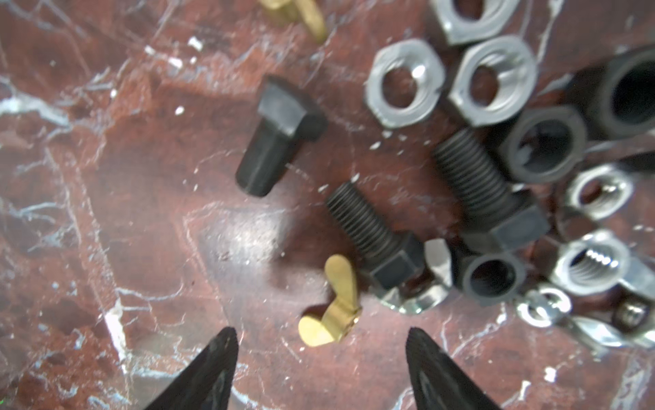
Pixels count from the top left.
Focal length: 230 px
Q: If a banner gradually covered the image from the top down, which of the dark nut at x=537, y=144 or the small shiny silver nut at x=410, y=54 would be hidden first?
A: the small shiny silver nut
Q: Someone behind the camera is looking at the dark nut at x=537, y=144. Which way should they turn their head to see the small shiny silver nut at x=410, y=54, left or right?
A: left
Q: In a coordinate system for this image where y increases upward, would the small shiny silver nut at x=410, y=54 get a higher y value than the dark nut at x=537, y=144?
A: yes
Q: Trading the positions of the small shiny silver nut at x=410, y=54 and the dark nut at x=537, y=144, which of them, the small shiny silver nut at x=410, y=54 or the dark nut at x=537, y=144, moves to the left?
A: the dark nut
